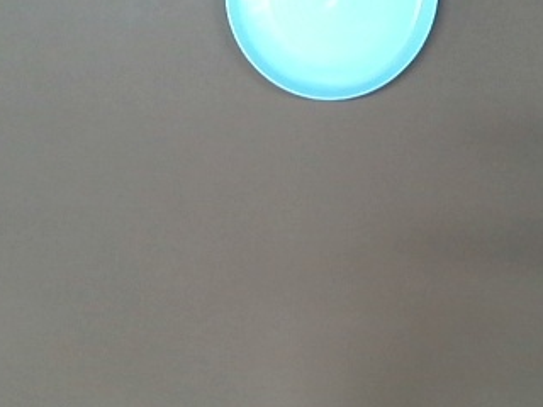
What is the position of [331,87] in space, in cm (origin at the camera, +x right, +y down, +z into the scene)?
(5.5, -10.5, 59.5)

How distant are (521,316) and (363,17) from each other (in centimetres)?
32.4

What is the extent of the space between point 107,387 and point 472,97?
0.482 m

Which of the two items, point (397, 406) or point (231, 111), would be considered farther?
point (397, 406)

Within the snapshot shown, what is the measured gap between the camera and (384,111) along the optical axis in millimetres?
602

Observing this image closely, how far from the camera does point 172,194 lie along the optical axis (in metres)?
0.652

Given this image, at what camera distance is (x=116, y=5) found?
616 mm

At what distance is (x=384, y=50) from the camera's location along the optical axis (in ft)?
1.908

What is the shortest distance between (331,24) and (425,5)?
8.3cm

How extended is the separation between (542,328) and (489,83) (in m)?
0.245

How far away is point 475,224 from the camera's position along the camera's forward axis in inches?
24.23

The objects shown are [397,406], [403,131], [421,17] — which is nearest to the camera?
[421,17]

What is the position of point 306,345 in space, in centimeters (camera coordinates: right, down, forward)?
(3.6, 14.5, 67.2)

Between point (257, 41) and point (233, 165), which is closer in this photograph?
point (257, 41)

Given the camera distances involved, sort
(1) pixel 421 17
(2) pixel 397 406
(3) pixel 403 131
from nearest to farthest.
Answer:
(1) pixel 421 17 < (3) pixel 403 131 < (2) pixel 397 406

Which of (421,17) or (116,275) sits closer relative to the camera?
(421,17)

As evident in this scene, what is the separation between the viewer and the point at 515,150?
593 millimetres

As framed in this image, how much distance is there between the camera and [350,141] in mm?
614

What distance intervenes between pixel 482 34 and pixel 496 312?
26.7 cm

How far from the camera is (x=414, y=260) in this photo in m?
0.633

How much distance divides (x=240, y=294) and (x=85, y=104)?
24.0 centimetres

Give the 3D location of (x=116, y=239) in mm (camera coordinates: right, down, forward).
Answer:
(-156, 37, 673)

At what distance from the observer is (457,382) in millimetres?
658
